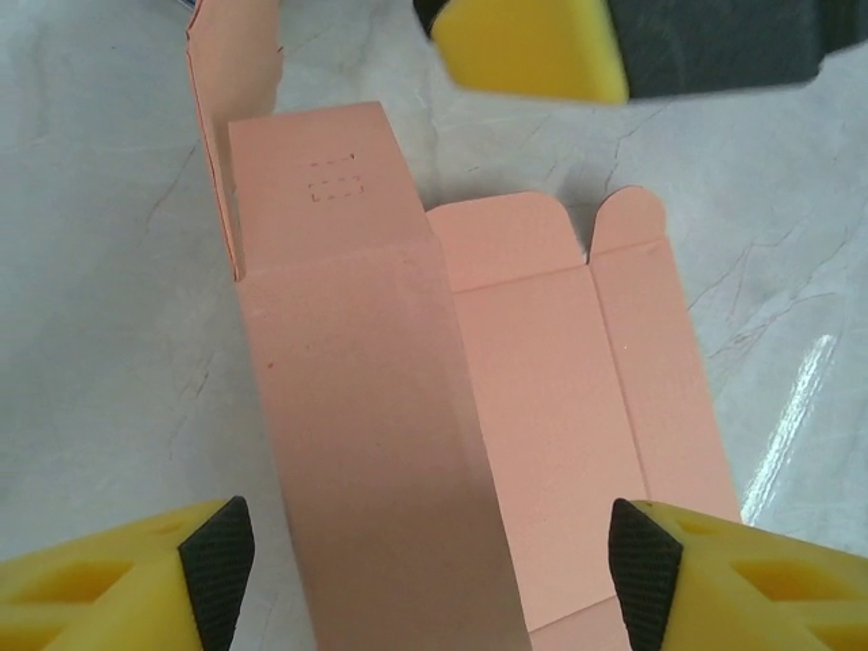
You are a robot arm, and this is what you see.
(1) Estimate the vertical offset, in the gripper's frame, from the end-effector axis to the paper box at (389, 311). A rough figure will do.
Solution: Go 33 mm up.
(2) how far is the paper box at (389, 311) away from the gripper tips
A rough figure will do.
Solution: I'd put it at 39 mm.
